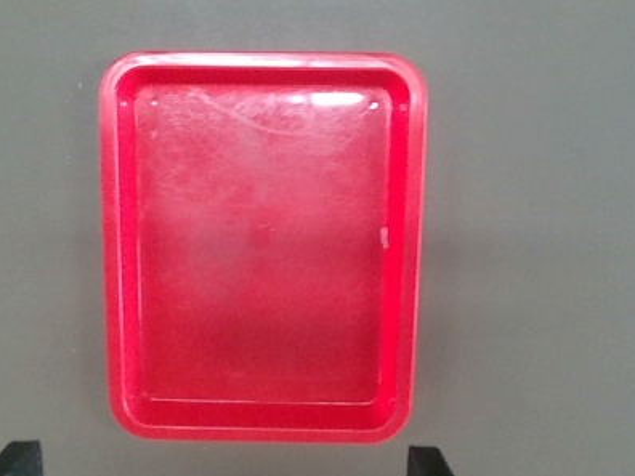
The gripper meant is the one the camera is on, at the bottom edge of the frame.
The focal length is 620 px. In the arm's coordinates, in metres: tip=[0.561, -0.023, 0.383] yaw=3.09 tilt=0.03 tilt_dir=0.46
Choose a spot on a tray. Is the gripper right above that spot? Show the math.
Tray: at (260, 247)
Going straight down, the gripper lands at: (268, 243)
Gap right in the picture ≈ -0.007 m
Gap up in the picture ≈ -0.004 m
Picture right, in the arm's axes = (cos(yaw), sin(yaw)) = (cos(3.09), sin(3.09)) = (-0.999, 0.052)
Picture up, in the arm's axes = (-sin(yaw), cos(yaw)) = (-0.052, -0.999)
Move = gap right × picture right + gap up × picture up = -0.007 × (-0.999, 0.052) + (-0.004) × (-0.052, -0.999) = (0.007, 0.004) m
Goal = tip + move = (0.561, -0.023) + (0.007, 0.004) = (0.568, -0.019) m
Distance to move = √(0.007² + 0.004²) = 0.008 m
Lined up (within 0.02 m)? 0.008 < 0.02, so yes
